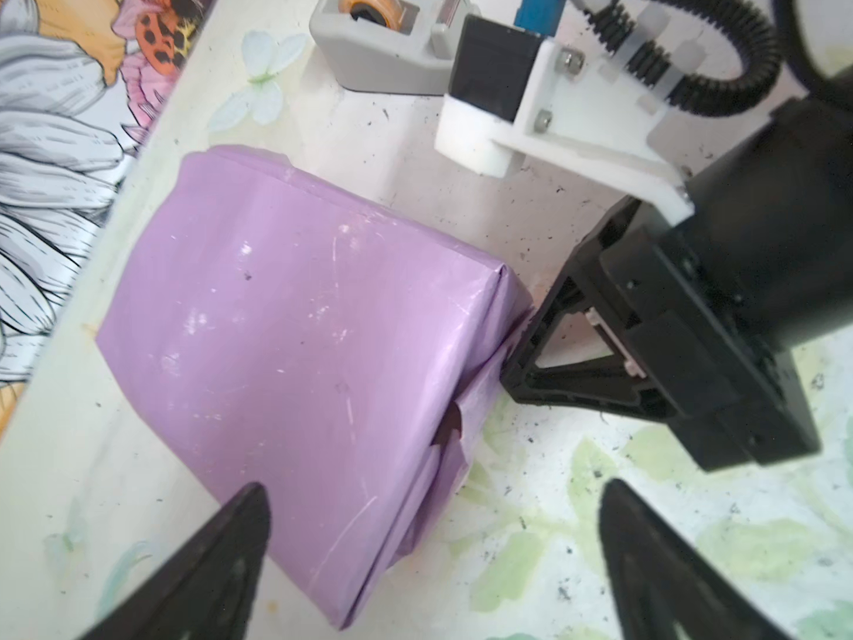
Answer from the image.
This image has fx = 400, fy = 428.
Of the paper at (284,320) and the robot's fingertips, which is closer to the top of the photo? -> The paper at (284,320).
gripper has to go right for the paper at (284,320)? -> No.
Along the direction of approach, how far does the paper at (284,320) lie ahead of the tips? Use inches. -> 3.6 inches.
